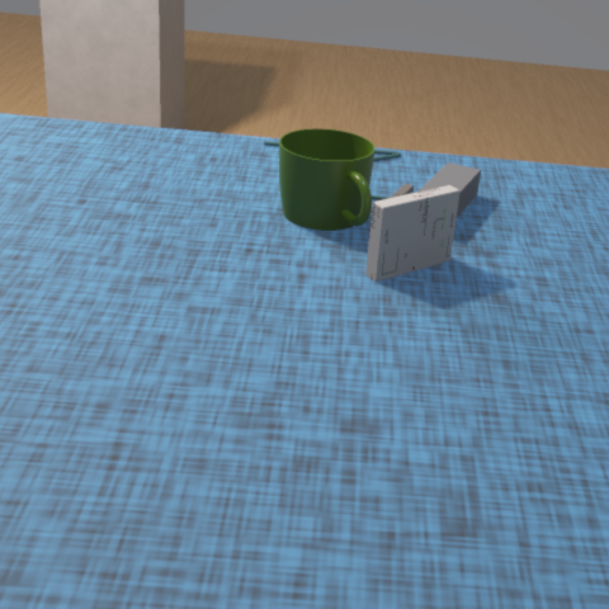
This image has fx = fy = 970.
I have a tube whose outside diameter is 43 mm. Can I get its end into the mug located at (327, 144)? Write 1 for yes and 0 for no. 1
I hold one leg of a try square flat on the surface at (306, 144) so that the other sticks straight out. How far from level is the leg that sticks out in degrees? approx. 1 degree
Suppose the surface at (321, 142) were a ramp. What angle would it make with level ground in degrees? approx. 89 degrees
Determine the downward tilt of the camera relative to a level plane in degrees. approx. 29 degrees
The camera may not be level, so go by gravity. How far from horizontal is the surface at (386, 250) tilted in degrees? approx. 90 degrees
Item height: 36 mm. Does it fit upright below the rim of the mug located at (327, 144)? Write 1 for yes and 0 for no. 1
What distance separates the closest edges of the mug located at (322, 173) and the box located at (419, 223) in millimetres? approx. 46 mm
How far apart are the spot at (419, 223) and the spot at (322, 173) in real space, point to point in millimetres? approx. 117 mm
